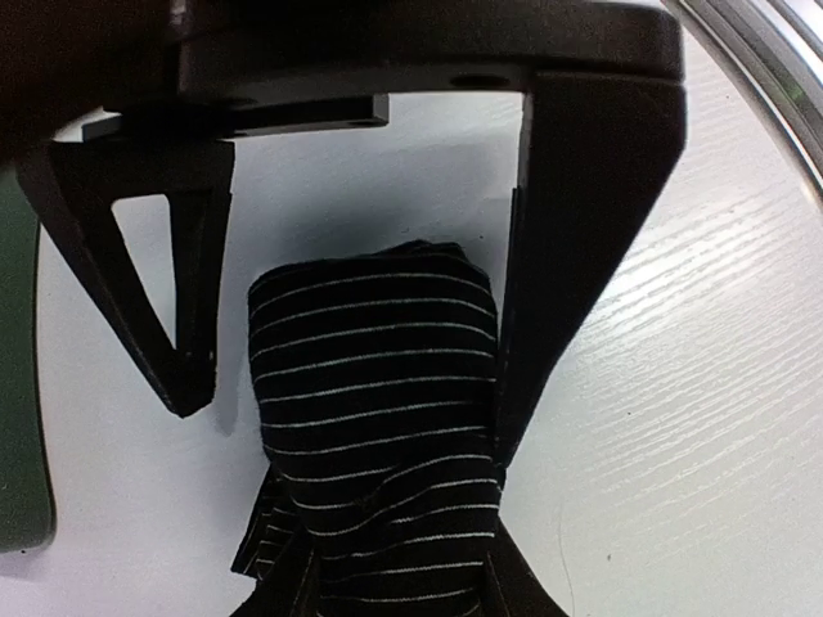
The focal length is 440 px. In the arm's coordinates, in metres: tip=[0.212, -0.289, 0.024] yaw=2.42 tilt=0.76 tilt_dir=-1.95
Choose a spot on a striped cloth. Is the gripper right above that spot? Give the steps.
Striped cloth: pixel (373, 347)
Where the gripper would land: (397, 527)
Gap right in the image ≈ 0.003 m
Gap up in the image ≈ 0.040 m
Image right, in the arm's axes = (cos(yaw), sin(yaw)) = (cos(2.42), sin(2.42)) = (-0.751, 0.661)
Image up, in the arm's axes = (-sin(yaw), cos(yaw)) = (-0.661, -0.751)
Move = gap right × image right + gap up × image up = 0.003 × (-0.751, 0.661) + 0.040 × (-0.661, -0.751) = (-0.029, -0.028) m
New position = tip + move = (0.212, -0.289) + (-0.029, -0.028) = (0.183, -0.317) m
Distance to move = √((-0.029)² + (-0.028)²) = 0.040 m
Lined up (within 0.02 m)? 0.040 ≥ 0.02, so no
